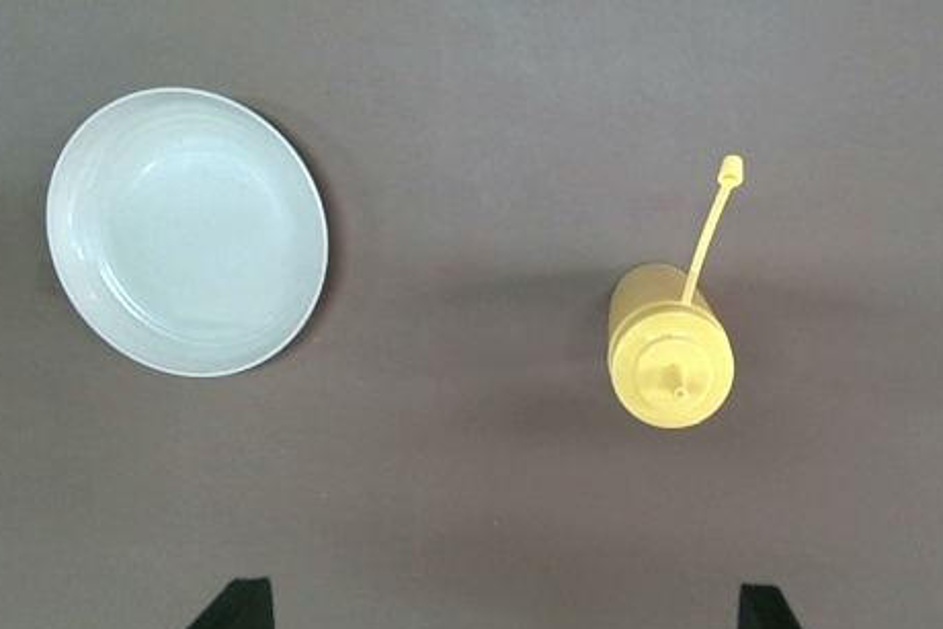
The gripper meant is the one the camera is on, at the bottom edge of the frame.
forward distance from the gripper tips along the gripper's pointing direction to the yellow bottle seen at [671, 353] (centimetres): 22.8
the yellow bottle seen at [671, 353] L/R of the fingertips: right
